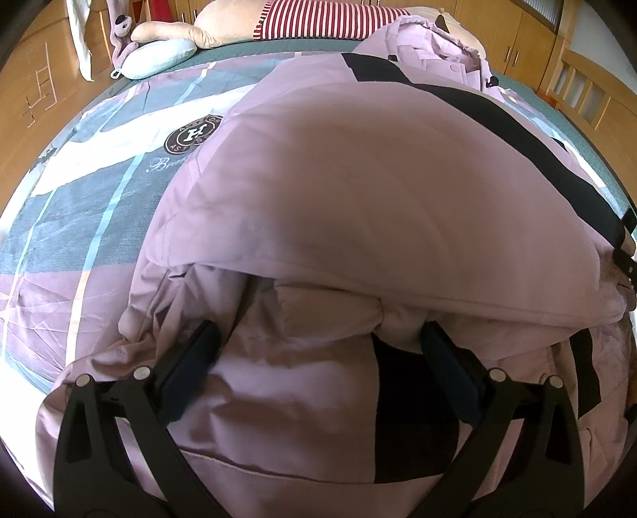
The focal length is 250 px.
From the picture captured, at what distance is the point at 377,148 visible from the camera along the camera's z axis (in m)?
0.09

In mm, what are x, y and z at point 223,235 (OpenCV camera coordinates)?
(-34, -7, 83)

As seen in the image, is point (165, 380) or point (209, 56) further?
point (209, 56)

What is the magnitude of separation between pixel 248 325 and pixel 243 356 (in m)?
0.01

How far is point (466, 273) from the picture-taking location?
0.08 metres

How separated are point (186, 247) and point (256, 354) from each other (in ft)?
0.17

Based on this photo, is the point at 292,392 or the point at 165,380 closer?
the point at 165,380

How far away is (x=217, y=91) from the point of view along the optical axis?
296mm

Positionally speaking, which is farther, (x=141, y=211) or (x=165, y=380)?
(x=141, y=211)

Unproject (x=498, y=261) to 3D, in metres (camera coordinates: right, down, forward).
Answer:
(0.072, 0.003, 0.079)

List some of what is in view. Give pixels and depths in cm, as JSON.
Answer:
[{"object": "jacket", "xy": [358, 207], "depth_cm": 8.2}]

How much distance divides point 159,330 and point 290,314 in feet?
0.21

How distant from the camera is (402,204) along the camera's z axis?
0.08 metres

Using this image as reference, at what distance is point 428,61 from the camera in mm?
247

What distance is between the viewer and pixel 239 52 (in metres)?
0.47

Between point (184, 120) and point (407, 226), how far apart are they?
0.31m

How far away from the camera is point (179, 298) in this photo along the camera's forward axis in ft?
0.31

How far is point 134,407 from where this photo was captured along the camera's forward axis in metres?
0.04
